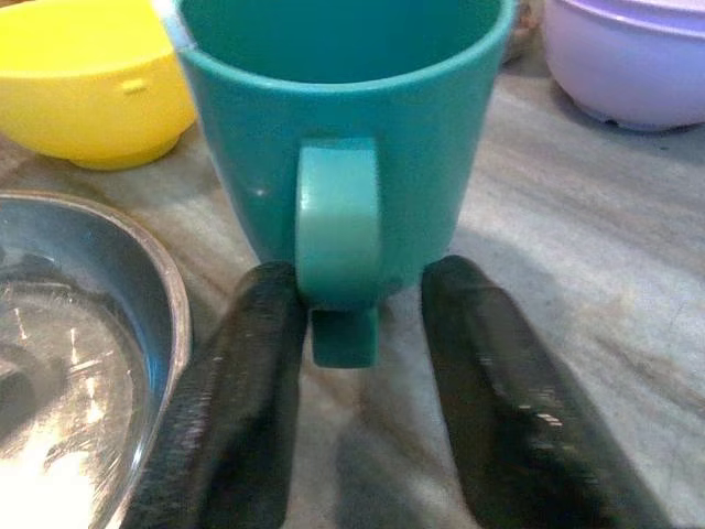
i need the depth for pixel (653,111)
~230 mm.
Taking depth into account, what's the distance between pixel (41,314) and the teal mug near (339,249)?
~128 mm.
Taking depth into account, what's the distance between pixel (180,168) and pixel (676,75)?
~245 mm.
